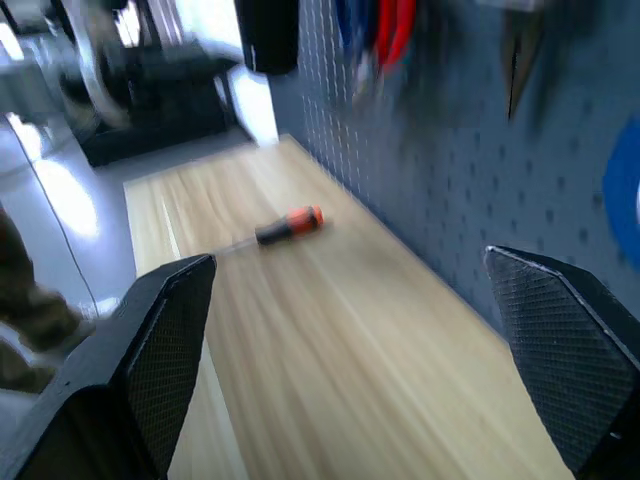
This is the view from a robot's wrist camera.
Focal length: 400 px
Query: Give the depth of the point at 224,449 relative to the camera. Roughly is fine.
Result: 11 inches.
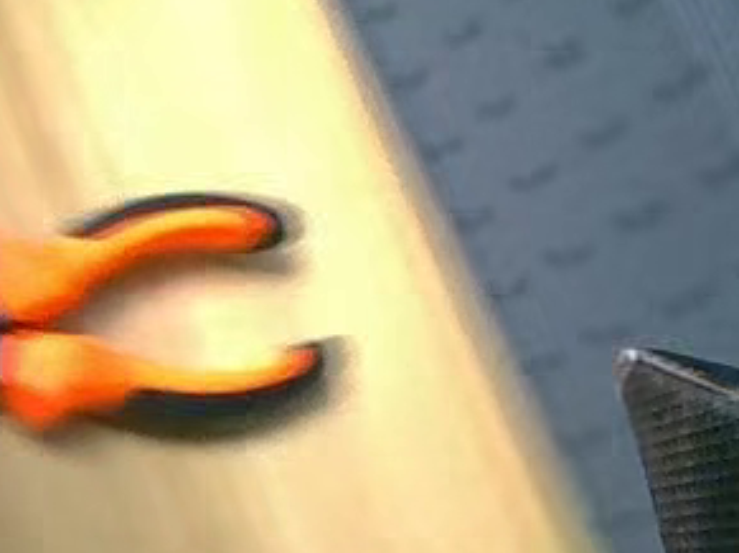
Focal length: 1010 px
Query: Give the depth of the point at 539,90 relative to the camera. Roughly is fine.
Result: 12 inches.
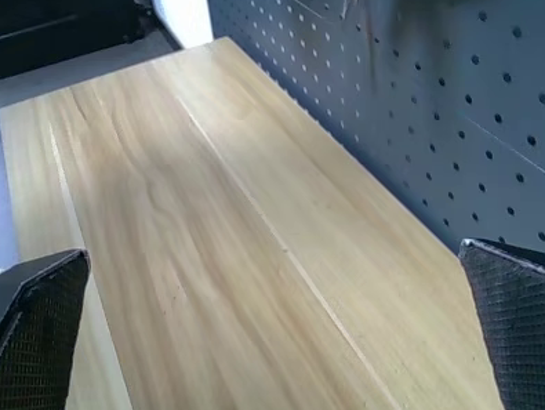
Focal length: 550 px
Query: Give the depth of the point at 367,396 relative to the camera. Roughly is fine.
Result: 12 inches.
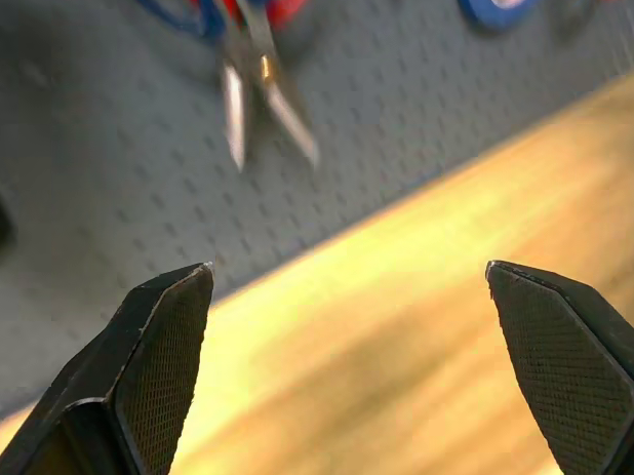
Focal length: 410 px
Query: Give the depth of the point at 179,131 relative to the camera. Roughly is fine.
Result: 11 inches.
